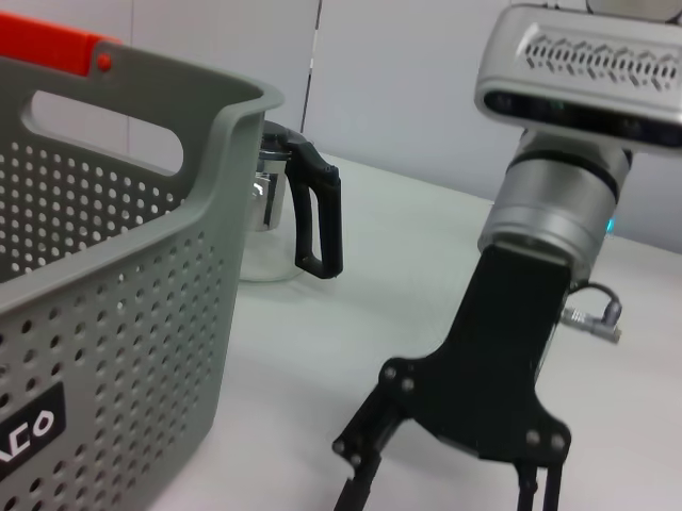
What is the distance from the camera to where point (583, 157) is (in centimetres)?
30.4

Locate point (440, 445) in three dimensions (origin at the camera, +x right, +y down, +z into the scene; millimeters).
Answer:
(64, 112, 394)

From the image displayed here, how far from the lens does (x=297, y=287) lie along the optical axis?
21.44 inches

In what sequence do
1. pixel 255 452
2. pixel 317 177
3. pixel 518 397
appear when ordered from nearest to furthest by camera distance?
1. pixel 518 397
2. pixel 255 452
3. pixel 317 177

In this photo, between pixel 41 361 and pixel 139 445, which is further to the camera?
pixel 139 445

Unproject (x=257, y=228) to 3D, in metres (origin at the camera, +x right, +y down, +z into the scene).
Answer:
(-0.064, -0.027, 0.542)

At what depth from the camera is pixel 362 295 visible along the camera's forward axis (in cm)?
55.2

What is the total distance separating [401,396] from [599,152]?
0.482 feet

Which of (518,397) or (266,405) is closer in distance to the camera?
(518,397)

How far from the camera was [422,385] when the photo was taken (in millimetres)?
277

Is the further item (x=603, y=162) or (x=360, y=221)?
(x=360, y=221)

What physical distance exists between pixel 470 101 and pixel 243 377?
56.7cm

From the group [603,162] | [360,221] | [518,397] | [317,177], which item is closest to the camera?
[518,397]

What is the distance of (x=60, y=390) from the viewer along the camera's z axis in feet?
0.702

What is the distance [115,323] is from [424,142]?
711 mm

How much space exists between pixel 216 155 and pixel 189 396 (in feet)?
0.403

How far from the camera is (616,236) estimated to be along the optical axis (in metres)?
0.814

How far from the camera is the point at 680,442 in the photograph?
442 millimetres

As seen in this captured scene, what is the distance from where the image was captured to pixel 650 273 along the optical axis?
722 millimetres

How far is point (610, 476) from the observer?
0.398 m

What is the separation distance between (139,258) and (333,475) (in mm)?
184

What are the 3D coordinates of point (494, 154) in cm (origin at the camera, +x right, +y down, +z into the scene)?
(21.4, -14.0, 86.7)

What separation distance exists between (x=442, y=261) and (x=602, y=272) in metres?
0.186
